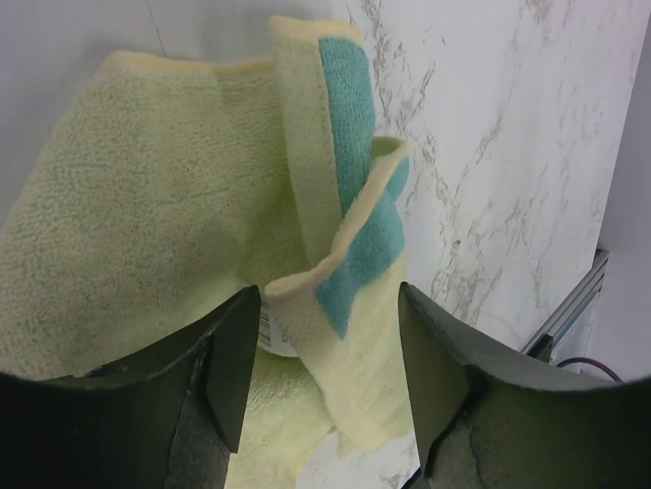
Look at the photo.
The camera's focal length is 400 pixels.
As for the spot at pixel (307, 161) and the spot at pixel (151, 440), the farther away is the spot at pixel (307, 161).
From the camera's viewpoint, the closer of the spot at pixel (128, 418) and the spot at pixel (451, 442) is the spot at pixel (128, 418).
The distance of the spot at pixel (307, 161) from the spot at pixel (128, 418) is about 0.096 m.
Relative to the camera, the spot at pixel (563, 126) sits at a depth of 0.359 m.
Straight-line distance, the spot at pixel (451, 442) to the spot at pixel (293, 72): 0.112 m.
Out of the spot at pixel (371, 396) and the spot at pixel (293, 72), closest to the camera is the spot at pixel (293, 72).
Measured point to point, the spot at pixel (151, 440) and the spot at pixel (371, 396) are 0.159 m apart.
